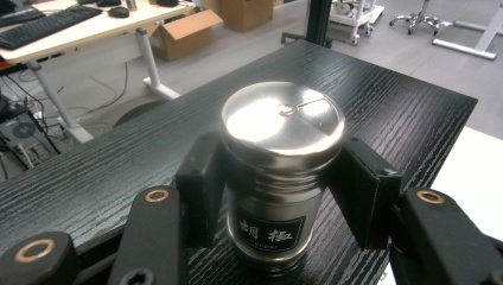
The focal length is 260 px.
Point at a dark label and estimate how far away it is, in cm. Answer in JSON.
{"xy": [273, 236], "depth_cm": 8.6}
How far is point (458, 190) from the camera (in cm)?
42.1
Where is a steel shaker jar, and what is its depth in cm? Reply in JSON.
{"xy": [284, 120], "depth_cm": 7.4}
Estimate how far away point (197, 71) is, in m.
2.058
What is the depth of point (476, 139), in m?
0.513
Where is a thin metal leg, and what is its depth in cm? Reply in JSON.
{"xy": [152, 81], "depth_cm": 171.0}
